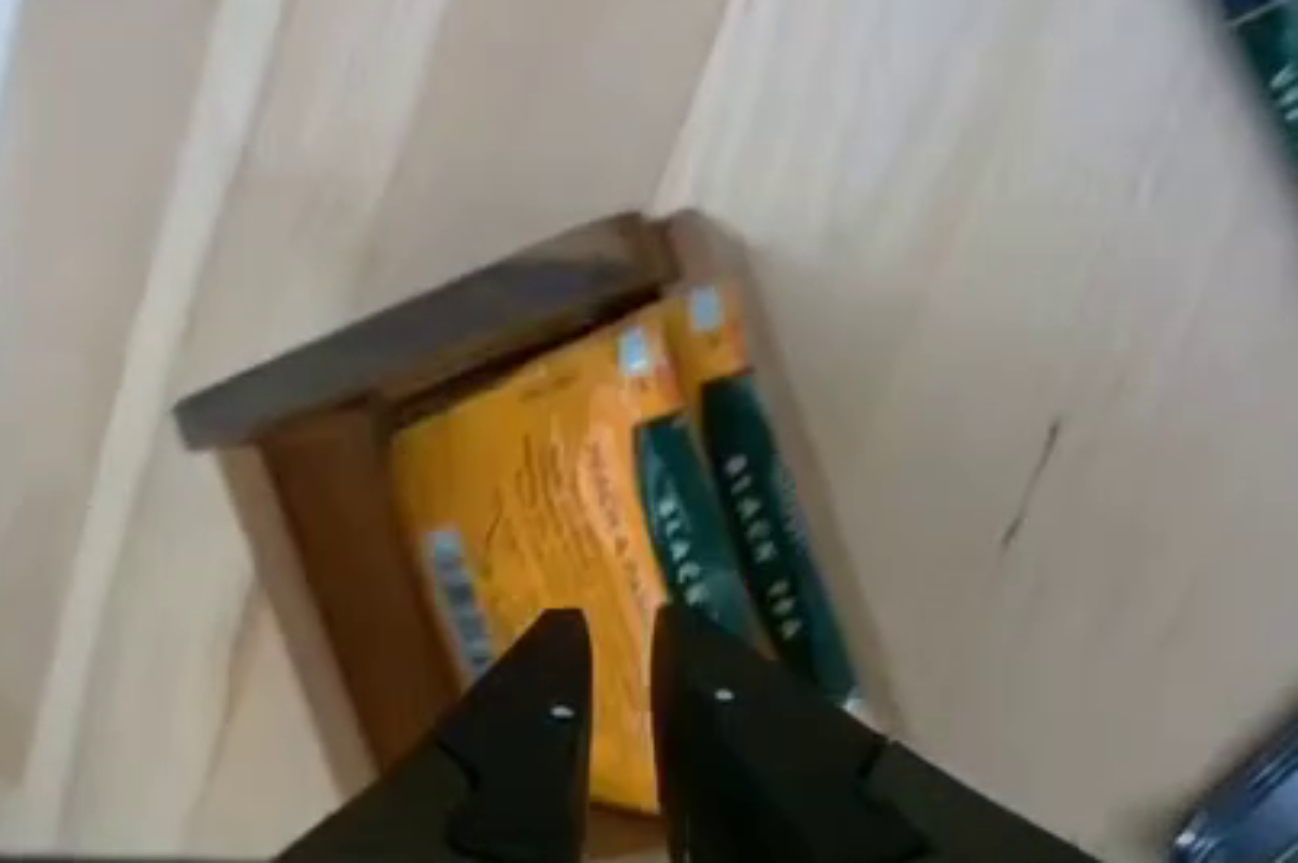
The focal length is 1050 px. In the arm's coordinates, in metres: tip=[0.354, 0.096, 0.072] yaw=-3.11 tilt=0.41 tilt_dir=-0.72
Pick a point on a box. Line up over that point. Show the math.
Box: at (297, 423)
Spot straight below the gripper: (690, 558)
Error right in the picture ~ -0.045 m
Error up in the picture ~ 0.024 m
Picture right, in the arm's axes = (cos(yaw), sin(yaw)) = (cos(-3.11), sin(-3.11)) = (-1.000, -0.032)
Picture up, in the arm's axes = (-sin(yaw), cos(yaw)) = (0.032, -1.000)
Move = error right * picture right + error up * picture up = -0.045 * (-1.000, -0.032) + 0.024 * (0.032, -1.000) = (0.046, -0.023) m
New position = tip + move = (0.354, 0.096) + (0.046, -0.023) = (0.400, 0.073) m
Distance to move = sqrt(0.046**2 + (-0.023)**2) = 0.051 m
Already lined up (within 0.02 m)? 0.051 >= 0.02, so no
